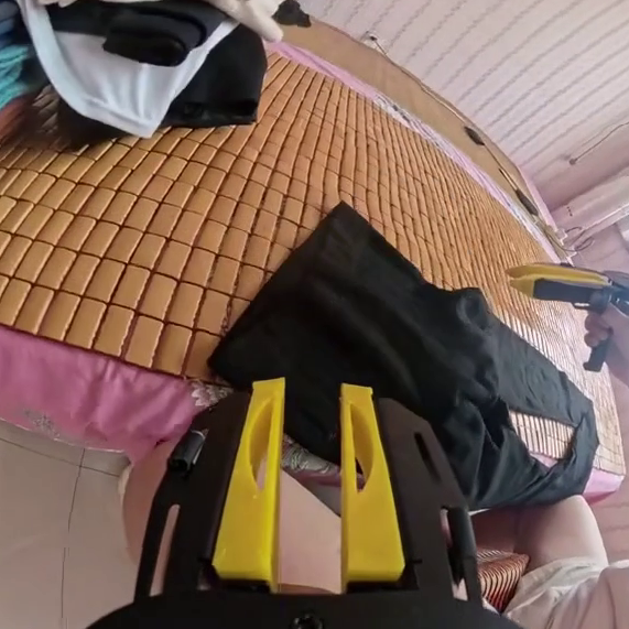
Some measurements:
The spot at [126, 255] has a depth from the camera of 26.1 cm.
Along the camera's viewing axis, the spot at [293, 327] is 30.2 cm out.
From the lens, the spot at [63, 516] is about 46.1 cm away.
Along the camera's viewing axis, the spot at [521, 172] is 182.3 cm out.
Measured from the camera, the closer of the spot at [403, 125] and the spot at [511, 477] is the spot at [511, 477].
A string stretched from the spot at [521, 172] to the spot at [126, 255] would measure 245.3 cm.
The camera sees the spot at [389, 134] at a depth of 72.9 cm.
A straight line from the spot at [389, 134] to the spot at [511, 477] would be 80.0 cm long.
